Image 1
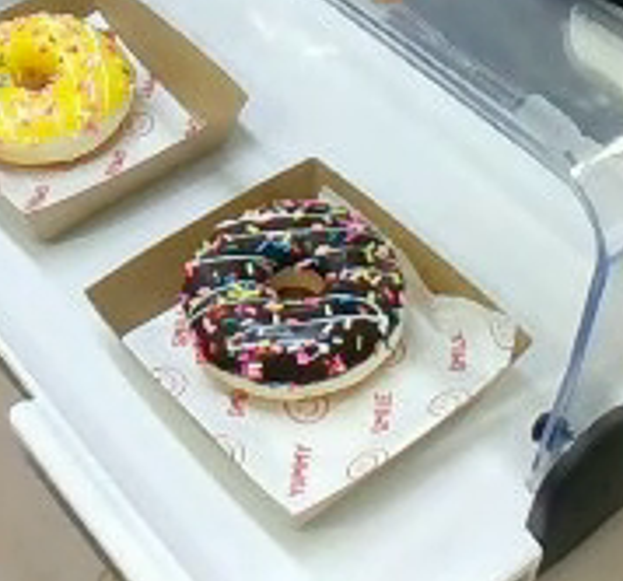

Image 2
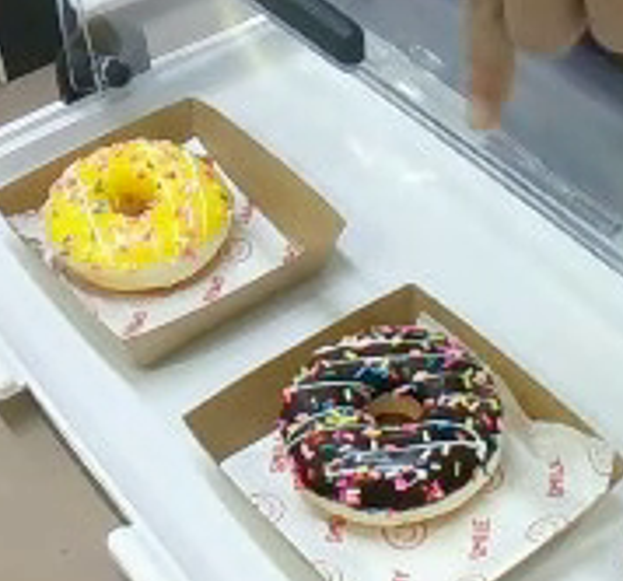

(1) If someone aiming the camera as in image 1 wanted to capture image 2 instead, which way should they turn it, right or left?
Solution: Left
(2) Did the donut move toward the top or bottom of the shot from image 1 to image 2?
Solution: Bottom
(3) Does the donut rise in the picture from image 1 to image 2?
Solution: No
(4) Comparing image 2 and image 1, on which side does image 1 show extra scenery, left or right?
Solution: Right
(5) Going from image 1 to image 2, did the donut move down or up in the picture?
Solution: Down
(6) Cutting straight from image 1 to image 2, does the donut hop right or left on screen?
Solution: Right
